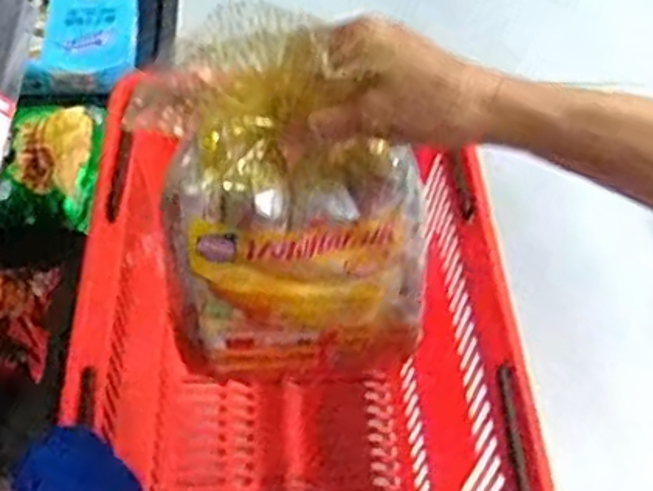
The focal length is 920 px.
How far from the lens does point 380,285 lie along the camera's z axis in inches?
24.02

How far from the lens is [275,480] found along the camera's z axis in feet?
2.85

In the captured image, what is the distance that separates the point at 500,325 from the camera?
700 millimetres

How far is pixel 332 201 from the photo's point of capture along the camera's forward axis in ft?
1.84

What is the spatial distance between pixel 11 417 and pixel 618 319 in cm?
61.4

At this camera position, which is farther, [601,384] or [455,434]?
[601,384]

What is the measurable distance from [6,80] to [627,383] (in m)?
0.70

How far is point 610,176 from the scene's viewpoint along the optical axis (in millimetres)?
494

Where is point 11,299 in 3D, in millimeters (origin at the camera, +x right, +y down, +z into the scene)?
(-292, 48, 837)

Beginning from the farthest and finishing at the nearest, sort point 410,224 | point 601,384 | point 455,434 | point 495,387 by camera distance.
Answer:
point 601,384
point 455,434
point 495,387
point 410,224

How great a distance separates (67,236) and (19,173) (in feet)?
0.28

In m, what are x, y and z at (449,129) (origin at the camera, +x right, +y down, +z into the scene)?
(0.066, -0.063, 0.498)

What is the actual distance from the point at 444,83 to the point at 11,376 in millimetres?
494

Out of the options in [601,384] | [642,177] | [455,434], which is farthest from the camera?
[601,384]

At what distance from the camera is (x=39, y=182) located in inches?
36.40

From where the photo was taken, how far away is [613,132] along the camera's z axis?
47.5 cm

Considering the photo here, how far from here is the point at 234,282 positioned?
595mm

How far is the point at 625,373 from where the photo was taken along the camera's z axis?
3.279 feet

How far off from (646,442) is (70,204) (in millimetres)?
653

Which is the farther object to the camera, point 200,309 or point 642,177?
point 200,309

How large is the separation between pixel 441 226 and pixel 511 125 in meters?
0.37

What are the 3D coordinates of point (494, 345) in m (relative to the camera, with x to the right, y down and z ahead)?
(0.123, 0.073, 0.696)

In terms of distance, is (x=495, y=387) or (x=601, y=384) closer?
(x=495, y=387)
